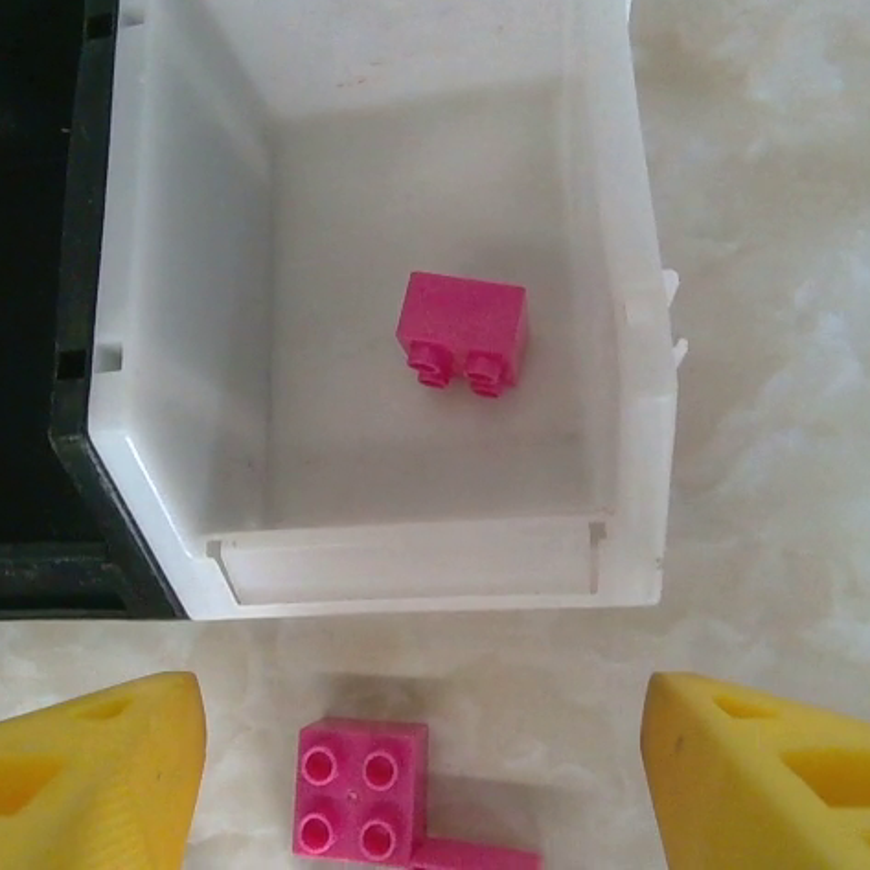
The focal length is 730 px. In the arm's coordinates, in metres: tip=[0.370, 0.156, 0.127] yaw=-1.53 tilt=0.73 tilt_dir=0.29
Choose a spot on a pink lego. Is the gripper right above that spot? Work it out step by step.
Pink lego: pixel (366, 804)
Spot straight below the gripper: (510, 661)
Offset right in the picture ~ -0.036 m
Offset up in the picture ~ -0.034 m
Picture right, in the arm's axes = (cos(yaw), sin(yaw)) = (cos(-1.53), sin(-1.53)) = (0.041, -0.999)
Picture up, in the arm's axes = (-sin(yaw), cos(yaw)) = (0.999, 0.041)
Move = offset right * picture right + offset up * picture up = -0.036 * (0.041, -0.999) + (-0.034) * (0.999, 0.041) = (-0.035, 0.035) m
Goal = tip + move = (0.370, 0.156) + (-0.035, 0.035) = (0.335, 0.191) m
Length of the move = sqrt((-0.035)**2 + 0.035**2) = 0.049 m
Lined up (within 0.02 m)? 0.049 >= 0.02, so no
